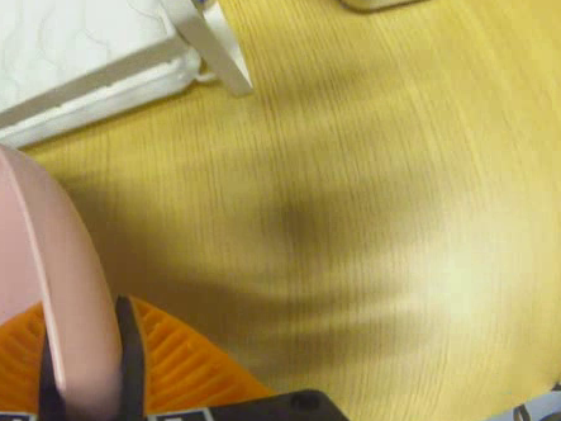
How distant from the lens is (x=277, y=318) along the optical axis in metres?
0.207

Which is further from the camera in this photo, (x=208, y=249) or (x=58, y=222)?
(x=208, y=249)

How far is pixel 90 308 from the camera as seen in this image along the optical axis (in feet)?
0.333

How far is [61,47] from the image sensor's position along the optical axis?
0.258 m

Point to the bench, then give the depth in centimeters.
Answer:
[414,173], 20.1 centimeters

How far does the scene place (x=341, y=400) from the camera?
192 mm

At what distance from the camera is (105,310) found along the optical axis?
4.22 inches

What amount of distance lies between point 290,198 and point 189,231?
59mm

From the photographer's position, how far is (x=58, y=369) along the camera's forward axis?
0.277 ft

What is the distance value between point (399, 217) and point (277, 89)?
0.334ft

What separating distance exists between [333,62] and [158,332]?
0.177 m

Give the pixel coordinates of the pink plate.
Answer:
(9, 274)

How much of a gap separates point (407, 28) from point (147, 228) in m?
0.198

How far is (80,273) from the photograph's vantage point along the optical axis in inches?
4.16

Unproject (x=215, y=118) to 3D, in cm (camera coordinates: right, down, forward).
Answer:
(-3.6, -5.9, 22.9)

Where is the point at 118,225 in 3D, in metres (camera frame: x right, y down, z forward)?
(-0.095, 0.011, 0.235)

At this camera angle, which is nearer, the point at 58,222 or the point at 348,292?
the point at 58,222

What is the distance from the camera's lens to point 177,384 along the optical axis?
0.315ft

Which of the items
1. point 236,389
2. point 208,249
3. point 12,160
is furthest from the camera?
point 208,249
